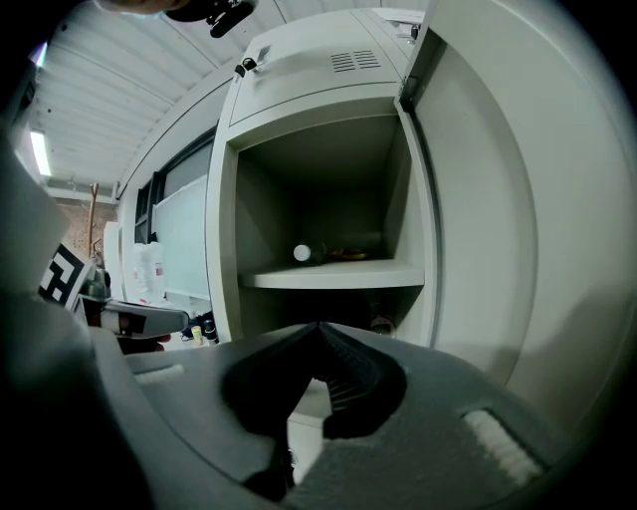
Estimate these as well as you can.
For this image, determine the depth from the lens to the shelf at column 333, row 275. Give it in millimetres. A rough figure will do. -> 196 mm
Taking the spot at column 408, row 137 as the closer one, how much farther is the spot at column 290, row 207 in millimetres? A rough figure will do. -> 325 mm
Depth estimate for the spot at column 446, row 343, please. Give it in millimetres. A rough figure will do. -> 98 mm
